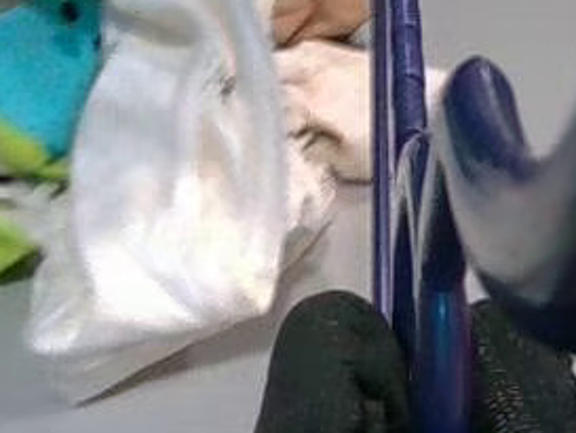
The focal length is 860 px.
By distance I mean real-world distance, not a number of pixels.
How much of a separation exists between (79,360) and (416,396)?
23.0 cm

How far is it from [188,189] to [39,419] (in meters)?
0.093

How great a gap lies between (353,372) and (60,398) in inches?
9.57

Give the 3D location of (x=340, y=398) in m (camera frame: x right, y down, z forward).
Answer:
(0.004, 0.015, 0.066)

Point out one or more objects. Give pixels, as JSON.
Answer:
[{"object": "blue hanger", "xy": [397, 89]}]

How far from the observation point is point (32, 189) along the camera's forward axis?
0.348 meters

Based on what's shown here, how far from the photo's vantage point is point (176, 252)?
0.290 m

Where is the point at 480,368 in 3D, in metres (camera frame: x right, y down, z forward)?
(0.016, 0.013, 0.071)

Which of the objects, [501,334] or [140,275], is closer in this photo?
[501,334]

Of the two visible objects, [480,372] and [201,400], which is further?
[201,400]

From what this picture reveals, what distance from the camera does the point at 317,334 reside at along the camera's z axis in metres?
0.077

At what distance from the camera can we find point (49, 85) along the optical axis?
1.156ft

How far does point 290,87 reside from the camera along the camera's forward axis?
0.428 m

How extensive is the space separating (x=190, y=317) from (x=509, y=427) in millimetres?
223

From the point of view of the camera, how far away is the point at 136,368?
0.291m

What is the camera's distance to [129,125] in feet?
1.056

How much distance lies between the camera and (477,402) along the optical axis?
0.068m
